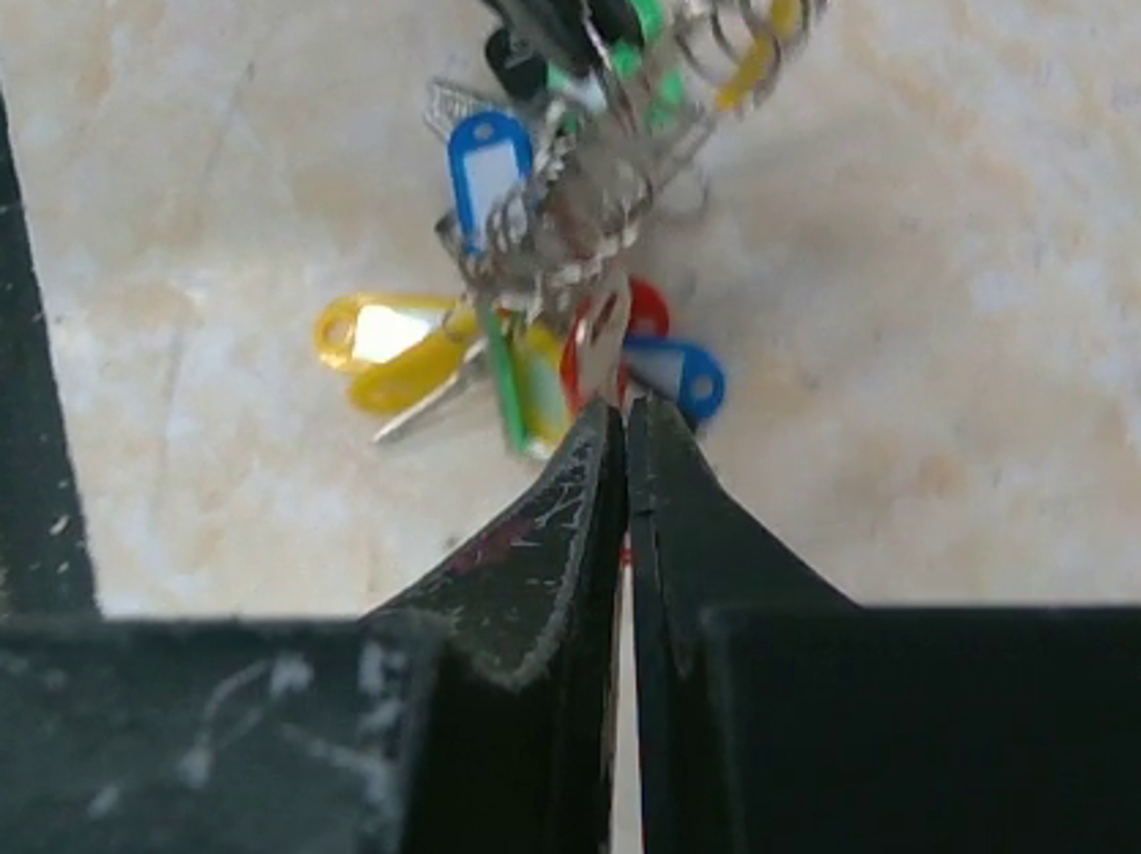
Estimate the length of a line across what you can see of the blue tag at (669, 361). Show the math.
Real size: about 2.7 cm
Edge pixels: (640, 336), (719, 402)
Size in pixels = sqrt((719 - 640)^2 + (402 - 336)^2) = 103 px
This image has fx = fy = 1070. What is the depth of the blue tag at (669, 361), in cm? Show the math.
Distance from the camera = focal length * real size / size in pixels = 1070 * 2.7 / 103 = 28.0 cm
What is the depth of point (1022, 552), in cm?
27.1
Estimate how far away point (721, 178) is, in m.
0.304
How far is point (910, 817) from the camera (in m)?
0.030
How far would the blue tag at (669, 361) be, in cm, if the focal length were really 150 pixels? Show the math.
Distance from the camera = focal length * real size / size in pixels = 150 * 2.7 / 103 = 3.9 cm
